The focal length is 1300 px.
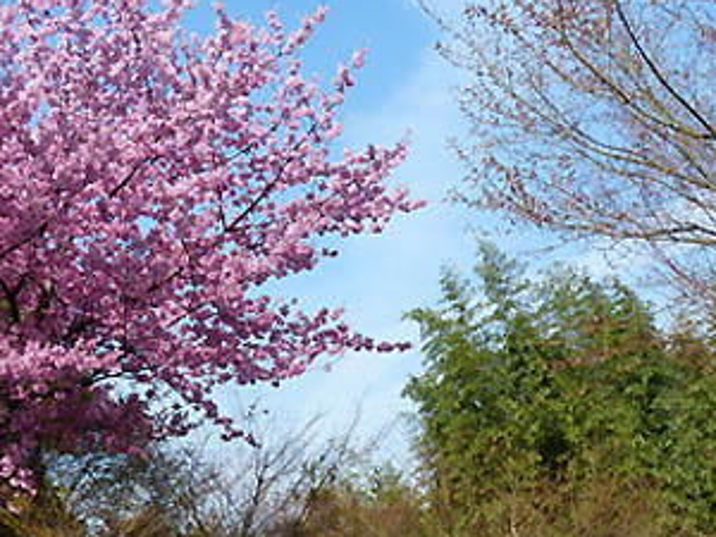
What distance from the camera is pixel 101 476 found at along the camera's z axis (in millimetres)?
12756

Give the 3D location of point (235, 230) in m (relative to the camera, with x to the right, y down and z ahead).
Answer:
(-1.13, -0.35, 11.94)

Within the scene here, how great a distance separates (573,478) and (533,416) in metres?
1.54

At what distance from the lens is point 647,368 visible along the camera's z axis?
17.6 metres

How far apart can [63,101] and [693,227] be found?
6.86 meters

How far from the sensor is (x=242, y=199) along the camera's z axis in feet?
39.2

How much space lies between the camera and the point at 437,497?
15.2m

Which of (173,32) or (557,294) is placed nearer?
(173,32)

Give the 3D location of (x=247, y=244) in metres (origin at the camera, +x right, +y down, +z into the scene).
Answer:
(-1.02, -0.22, 11.98)

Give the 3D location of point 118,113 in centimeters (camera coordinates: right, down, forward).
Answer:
(-219, -141, 1189)

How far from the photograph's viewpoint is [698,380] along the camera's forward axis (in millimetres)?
16750

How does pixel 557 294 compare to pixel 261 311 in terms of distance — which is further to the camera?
pixel 557 294

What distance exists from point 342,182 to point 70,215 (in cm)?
248

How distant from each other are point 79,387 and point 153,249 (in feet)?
4.67

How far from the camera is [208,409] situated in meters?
12.0

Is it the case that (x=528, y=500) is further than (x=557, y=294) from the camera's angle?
No

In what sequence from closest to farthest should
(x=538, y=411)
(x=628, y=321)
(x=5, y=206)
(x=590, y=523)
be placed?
(x=628, y=321), (x=5, y=206), (x=590, y=523), (x=538, y=411)

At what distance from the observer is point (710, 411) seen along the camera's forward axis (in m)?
16.6

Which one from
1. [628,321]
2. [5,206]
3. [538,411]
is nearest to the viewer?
[628,321]

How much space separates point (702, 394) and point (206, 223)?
8.03 m

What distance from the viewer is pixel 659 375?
1779cm

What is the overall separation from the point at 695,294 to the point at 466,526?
8.18 metres

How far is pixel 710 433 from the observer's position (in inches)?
652
